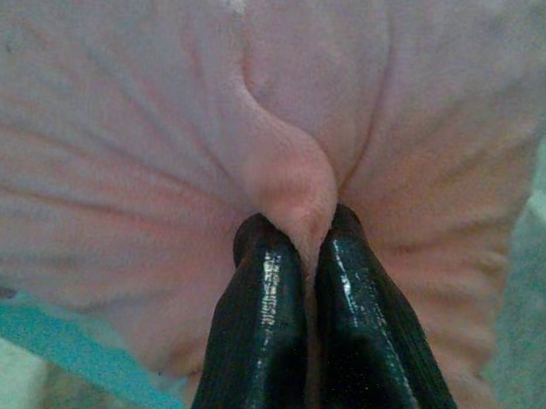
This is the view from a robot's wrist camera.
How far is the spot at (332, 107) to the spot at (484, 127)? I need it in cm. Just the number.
5.2
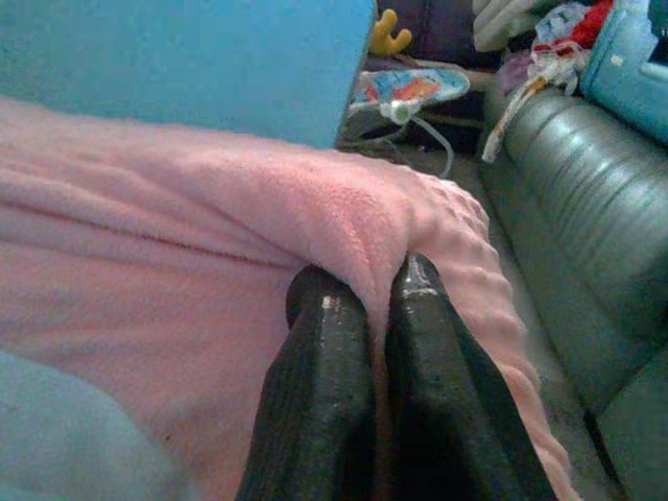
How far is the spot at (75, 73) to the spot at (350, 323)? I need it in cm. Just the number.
39.4
